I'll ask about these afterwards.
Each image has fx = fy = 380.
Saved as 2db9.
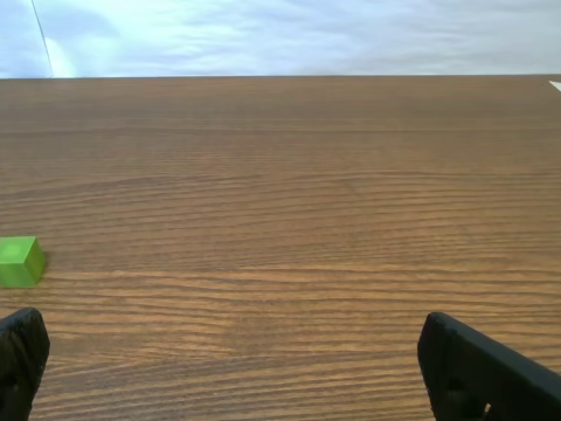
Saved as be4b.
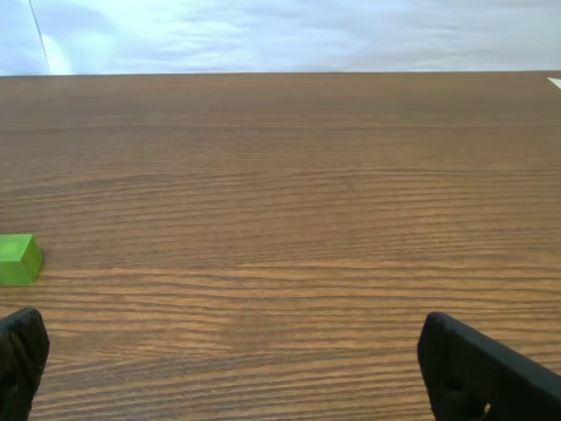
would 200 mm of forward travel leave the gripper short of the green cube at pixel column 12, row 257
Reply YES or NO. NO
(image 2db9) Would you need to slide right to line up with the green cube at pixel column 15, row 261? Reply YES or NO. NO
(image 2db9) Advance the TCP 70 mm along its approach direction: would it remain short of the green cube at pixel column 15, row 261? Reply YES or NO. YES
